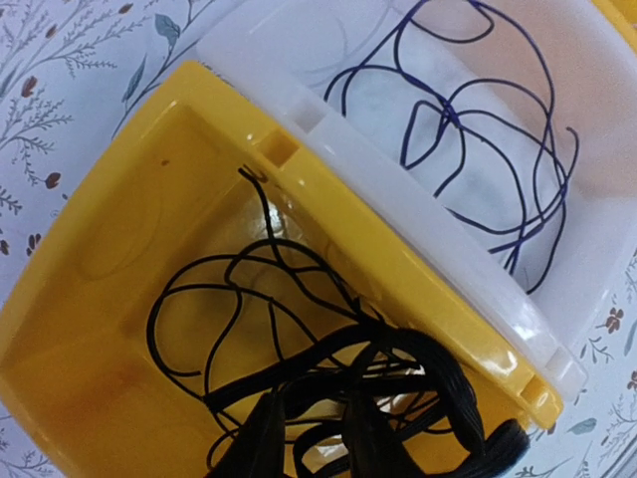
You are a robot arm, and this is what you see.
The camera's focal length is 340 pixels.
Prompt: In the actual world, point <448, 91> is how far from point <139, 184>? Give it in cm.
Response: 14.5

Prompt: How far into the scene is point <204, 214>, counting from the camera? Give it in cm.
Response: 14.0

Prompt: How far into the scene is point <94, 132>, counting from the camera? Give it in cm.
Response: 14.9

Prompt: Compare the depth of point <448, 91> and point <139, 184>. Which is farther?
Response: point <448, 91>

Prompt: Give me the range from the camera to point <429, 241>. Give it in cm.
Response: 7.2

